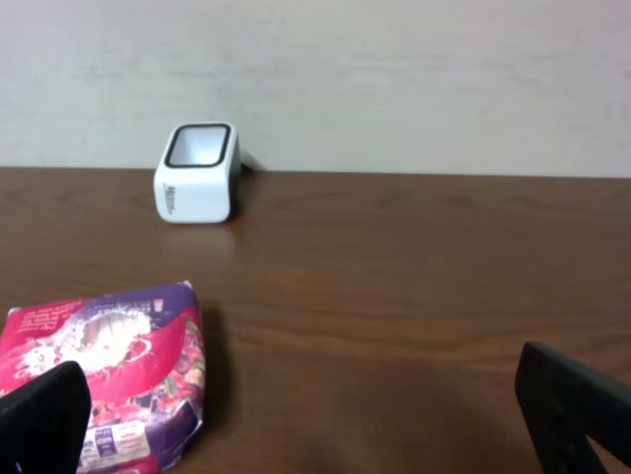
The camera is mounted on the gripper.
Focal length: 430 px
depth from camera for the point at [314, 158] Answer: Around 599 mm.
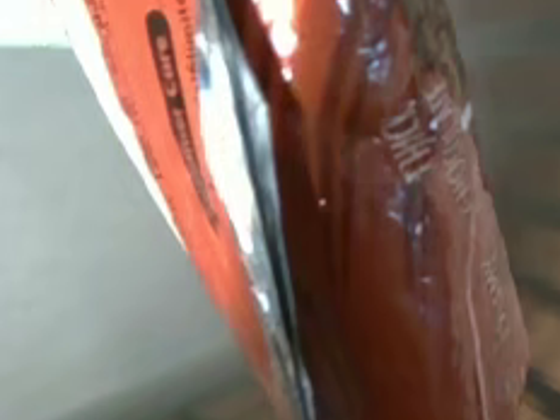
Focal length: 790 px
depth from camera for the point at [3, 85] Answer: Around 275 mm.
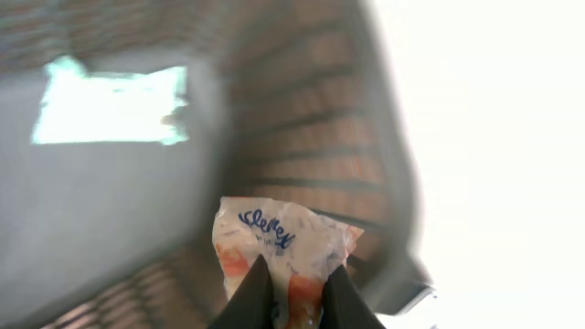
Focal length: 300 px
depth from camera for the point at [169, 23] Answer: Around 306 mm.
